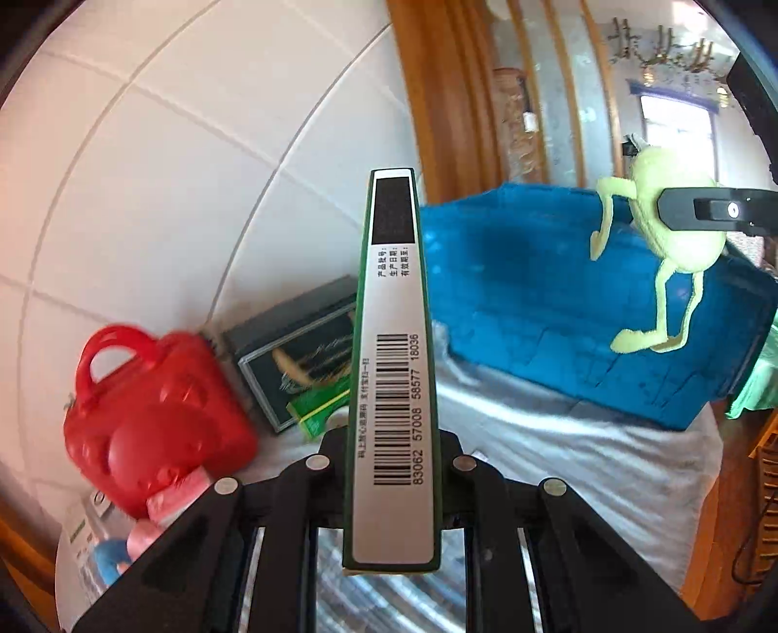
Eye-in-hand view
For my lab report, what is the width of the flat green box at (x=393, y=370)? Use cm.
2.0 centimetres.

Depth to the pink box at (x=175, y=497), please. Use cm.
28.1 centimetres.

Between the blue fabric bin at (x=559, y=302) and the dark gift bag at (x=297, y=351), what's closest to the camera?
The blue fabric bin.

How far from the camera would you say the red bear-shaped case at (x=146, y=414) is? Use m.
0.275 metres.

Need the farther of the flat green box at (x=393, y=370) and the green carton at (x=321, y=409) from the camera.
The green carton.

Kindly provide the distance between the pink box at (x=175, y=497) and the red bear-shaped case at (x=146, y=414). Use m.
0.121 metres.

